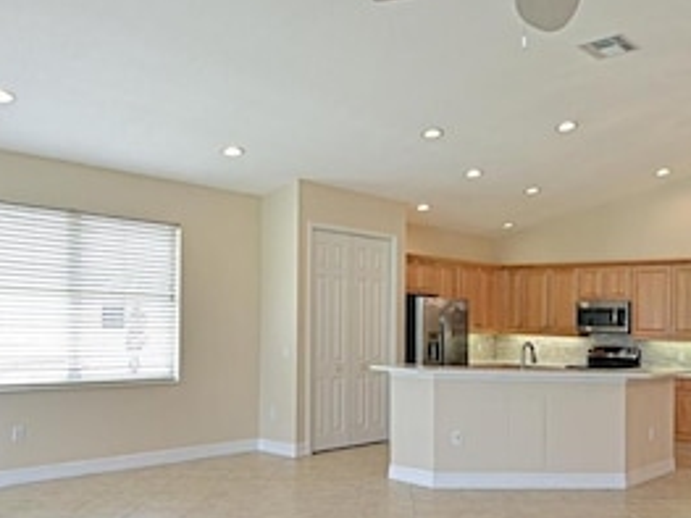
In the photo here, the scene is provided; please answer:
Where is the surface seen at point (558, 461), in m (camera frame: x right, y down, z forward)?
(1.73, 1.64, 6.22)

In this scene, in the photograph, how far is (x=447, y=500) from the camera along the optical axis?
231 inches

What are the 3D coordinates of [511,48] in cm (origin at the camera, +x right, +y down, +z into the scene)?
(109, -135, 518)

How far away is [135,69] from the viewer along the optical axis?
216 inches

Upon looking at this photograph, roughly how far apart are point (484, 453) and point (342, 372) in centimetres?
237

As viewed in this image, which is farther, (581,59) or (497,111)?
(497,111)

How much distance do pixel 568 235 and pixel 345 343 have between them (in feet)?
12.5

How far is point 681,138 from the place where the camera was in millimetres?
7377

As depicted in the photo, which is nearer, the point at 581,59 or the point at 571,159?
the point at 581,59

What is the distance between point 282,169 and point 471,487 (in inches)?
133

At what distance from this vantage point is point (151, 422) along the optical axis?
7.66 metres

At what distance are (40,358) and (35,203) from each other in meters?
1.26

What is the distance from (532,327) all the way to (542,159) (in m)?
3.44

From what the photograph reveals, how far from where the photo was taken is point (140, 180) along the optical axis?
25.3 feet

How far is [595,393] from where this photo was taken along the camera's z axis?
6208mm

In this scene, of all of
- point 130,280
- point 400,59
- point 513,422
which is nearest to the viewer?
point 400,59

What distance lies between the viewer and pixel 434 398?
646 centimetres

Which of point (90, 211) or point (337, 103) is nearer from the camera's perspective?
point (337, 103)

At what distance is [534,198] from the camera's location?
950cm

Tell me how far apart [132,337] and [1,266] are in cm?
127

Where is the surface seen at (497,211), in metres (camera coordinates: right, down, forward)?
(1.93, -0.59, 9.90)

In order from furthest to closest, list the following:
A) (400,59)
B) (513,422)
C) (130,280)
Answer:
(130,280), (513,422), (400,59)

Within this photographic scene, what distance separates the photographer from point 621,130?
706cm
